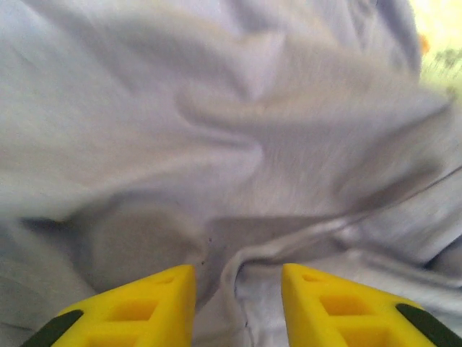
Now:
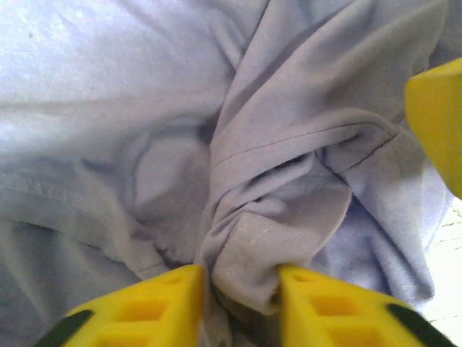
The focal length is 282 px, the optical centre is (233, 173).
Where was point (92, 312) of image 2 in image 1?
on the gripper
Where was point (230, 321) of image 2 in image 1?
moved
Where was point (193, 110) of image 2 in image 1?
[166, 173]
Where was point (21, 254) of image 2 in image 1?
out of view
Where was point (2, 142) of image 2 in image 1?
out of view
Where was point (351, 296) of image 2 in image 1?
on the gripper
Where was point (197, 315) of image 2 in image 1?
on the gripper
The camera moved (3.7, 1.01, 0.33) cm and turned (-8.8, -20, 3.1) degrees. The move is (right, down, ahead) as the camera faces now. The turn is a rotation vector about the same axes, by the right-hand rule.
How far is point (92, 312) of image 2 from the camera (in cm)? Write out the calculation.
Same point in image 1: it moves with the camera, so can't triangulate
Depth by eye ≈ 6.4 cm
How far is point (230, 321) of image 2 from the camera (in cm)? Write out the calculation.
Same point in image 1: it moved, so can't triangulate
Depth by eye ≈ 10.0 cm
